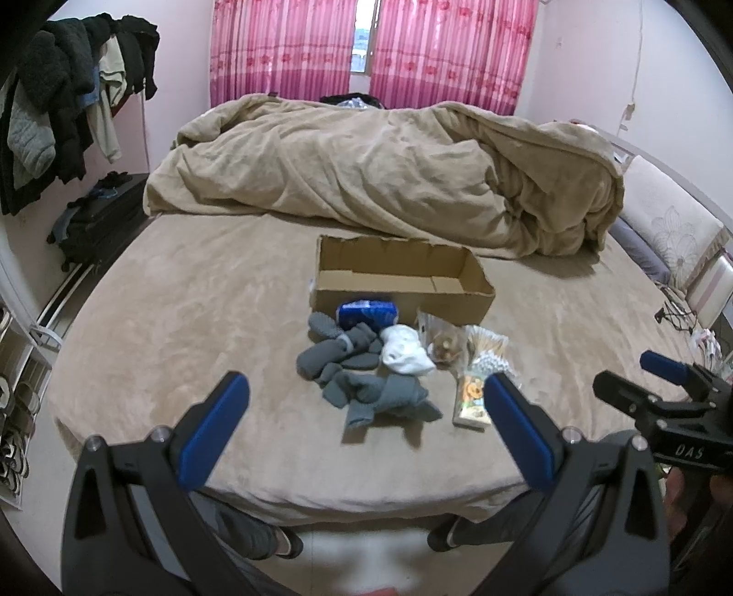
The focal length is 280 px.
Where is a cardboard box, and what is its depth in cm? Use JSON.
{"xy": [441, 280], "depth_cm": 47.8}
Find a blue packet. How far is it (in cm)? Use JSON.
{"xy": [378, 313], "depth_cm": 33.7}
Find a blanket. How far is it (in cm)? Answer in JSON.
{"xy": [507, 187], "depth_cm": 54.0}
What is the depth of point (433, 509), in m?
0.28
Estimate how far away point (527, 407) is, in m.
0.08
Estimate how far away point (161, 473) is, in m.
0.05
